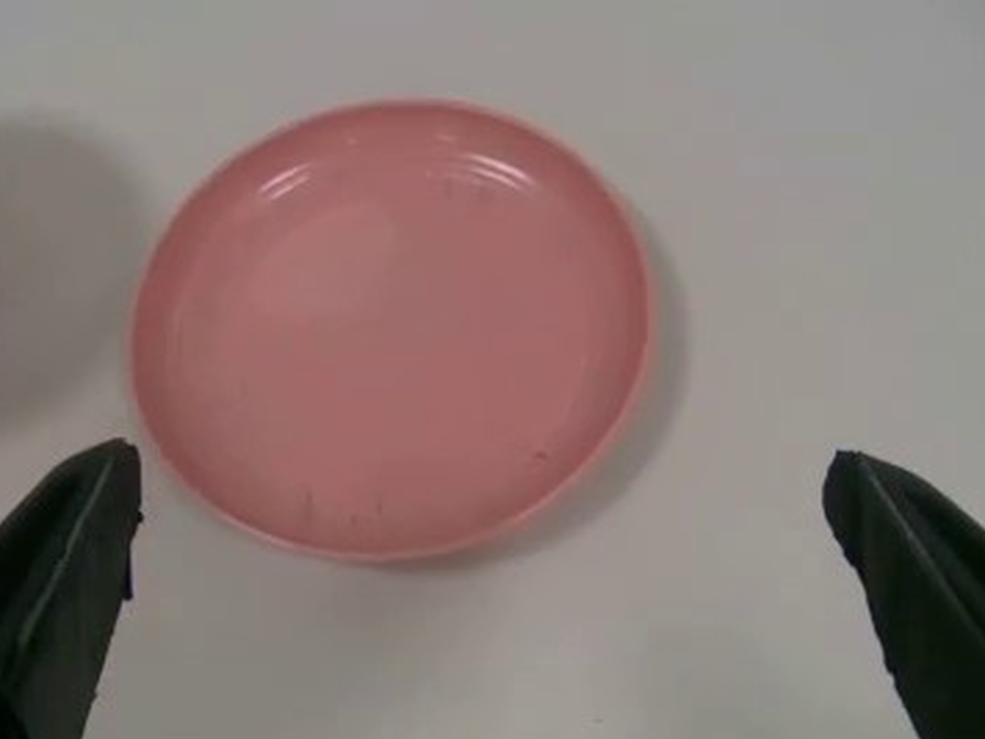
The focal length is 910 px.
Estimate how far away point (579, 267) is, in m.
0.317
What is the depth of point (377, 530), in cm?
29.4
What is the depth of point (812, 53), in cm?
35.6
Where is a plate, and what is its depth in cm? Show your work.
Pixel: (388, 322)
Endpoints: (131, 330), (654, 330)
Size in the image = 654 − 131 = 523 px
True size ≈ 18.0 cm
Depth = focal length × true size ÷ size in the image = 910 × 18.0 ÷ 523 = 31.3 cm
